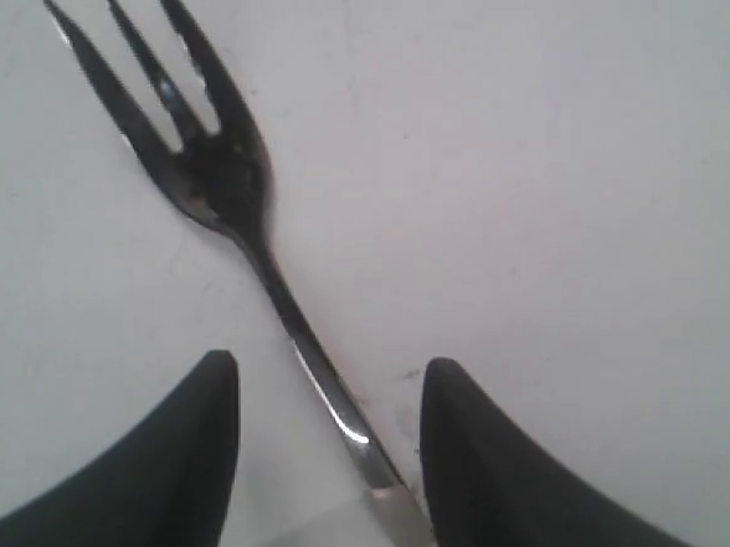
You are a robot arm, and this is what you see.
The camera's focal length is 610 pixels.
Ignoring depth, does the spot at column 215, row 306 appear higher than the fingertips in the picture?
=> Yep
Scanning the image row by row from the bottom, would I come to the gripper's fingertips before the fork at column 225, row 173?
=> Yep
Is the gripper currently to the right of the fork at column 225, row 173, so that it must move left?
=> Yep
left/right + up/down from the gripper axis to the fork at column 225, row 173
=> 2.3 cm left, 4.6 cm up
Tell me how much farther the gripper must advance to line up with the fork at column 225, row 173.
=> About 2.3 cm
